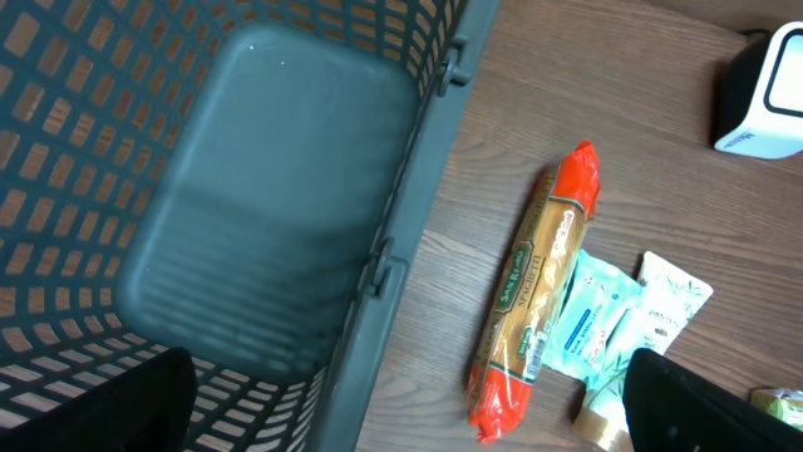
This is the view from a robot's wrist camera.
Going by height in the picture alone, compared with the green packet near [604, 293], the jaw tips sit lower.
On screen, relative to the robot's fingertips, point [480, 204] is higher.
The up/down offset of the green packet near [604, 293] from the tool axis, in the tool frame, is 17.6 cm down.
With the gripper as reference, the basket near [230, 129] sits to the left.
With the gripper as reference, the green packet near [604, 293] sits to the right.
